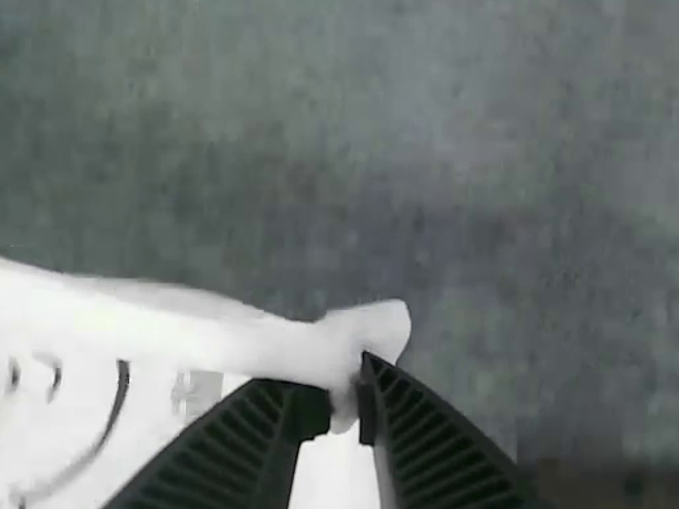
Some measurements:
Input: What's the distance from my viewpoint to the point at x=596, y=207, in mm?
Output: 244mm
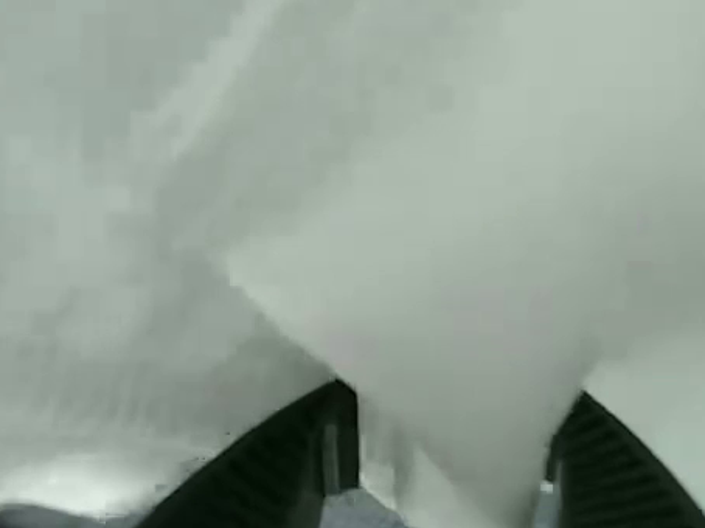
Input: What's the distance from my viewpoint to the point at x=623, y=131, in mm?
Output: 112mm
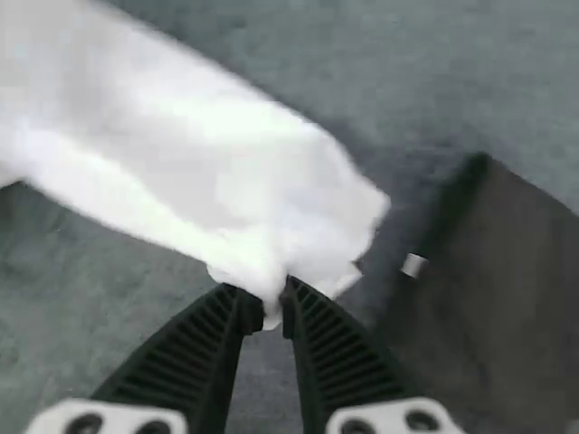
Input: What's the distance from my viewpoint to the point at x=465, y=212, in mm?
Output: 257mm
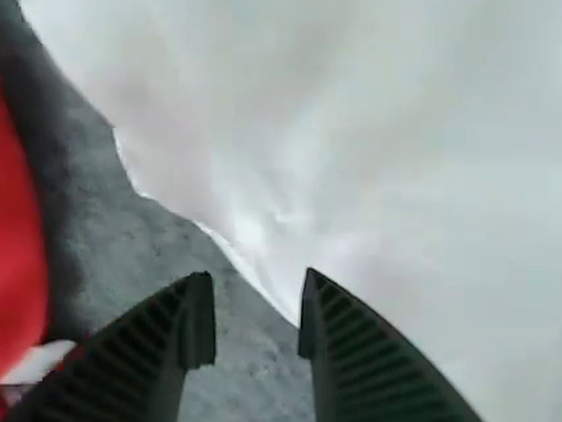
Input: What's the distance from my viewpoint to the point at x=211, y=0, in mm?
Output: 129mm
